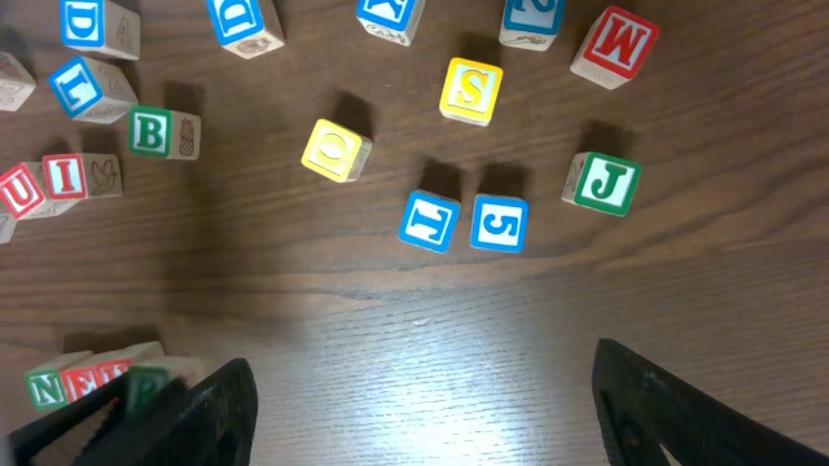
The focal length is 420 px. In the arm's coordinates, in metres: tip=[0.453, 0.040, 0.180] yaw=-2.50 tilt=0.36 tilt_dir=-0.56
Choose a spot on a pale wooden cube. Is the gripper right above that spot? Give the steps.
Pale wooden cube: pixel (99, 25)
Going straight down, the gripper lands at: (449, 258)
Error right in the image ~ -0.218 m
Error up in the image ~ 0.146 m
Image right, in the arm's axes = (cos(yaw), sin(yaw)) = (cos(-2.50), sin(-2.50)) = (-0.801, -0.598)
Image up, in the arm's axes = (-sin(yaw), cos(yaw)) = (0.598, -0.801)
Move = error right * image right + error up * image up = -0.218 * (-0.801, -0.598) + 0.146 * (0.598, -0.801) = (0.262, 0.013) m
New position = tip + move = (0.453, 0.040) + (0.262, 0.013) = (0.715, 0.053) m
Distance to move = sqrt(0.262**2 + 0.013**2) = 0.262 m
Lined up (within 0.02 m)? 0.262 >= 0.02, so no
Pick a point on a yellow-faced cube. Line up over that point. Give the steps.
Yellow-faced cube: pixel (338, 149)
Going straight down, the gripper lands at: (449, 258)
Error right in the image ~ -0.065 m
Error up in the image ~ 0.068 m
Image right, in the arm's axes = (cos(yaw), sin(yaw)) = (cos(-2.50), sin(-2.50)) = (-0.801, -0.598)
Image up, in the arm's axes = (-sin(yaw), cos(yaw)) = (0.598, -0.801)
Move = error right * image right + error up * image up = -0.065 * (-0.801, -0.598) + 0.068 * (0.598, -0.801) = (0.093, -0.016) m
New position = tip + move = (0.453, 0.040) + (0.093, -0.016) = (0.546, 0.024) m
Distance to move = sqrt(0.093**2 + (-0.016)**2) = 0.094 m
Lined up before moving (within 0.02 m)? 0.094 >= 0.02, so no
